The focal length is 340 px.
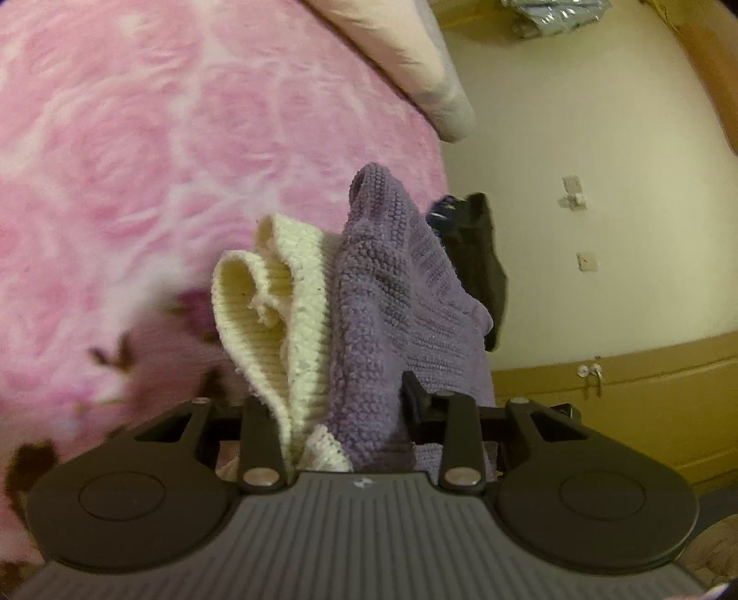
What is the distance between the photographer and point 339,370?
0.097 meters

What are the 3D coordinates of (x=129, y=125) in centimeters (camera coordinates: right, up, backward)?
(-15.7, 11.6, -17.1)

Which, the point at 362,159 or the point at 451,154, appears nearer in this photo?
the point at 362,159

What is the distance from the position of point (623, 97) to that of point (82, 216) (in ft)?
7.261

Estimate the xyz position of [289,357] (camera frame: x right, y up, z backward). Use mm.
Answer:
(-21, -17, -96)

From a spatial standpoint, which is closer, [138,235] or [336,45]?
[138,235]

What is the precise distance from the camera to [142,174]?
7.21 inches

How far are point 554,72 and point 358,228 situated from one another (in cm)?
211.7

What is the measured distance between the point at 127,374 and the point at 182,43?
0.880 ft

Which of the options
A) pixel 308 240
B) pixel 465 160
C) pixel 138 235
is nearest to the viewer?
pixel 308 240

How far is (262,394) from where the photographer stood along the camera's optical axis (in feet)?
0.303

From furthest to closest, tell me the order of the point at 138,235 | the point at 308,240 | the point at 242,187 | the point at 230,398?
the point at 242,187, the point at 230,398, the point at 138,235, the point at 308,240

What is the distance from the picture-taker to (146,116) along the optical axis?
7.21 inches

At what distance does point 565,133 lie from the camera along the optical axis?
144.8cm

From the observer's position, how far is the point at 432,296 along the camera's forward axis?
184 millimetres

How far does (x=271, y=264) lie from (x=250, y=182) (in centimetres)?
19.7

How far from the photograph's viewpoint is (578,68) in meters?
1.349

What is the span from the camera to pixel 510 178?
1.614 metres

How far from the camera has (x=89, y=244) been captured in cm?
14.8

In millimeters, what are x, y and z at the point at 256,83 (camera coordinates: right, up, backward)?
(-108, 219, -291)

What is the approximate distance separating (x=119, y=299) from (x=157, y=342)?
3.7 cm

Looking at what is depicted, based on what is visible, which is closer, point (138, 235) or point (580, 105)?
point (138, 235)

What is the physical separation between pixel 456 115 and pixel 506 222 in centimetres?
91.5
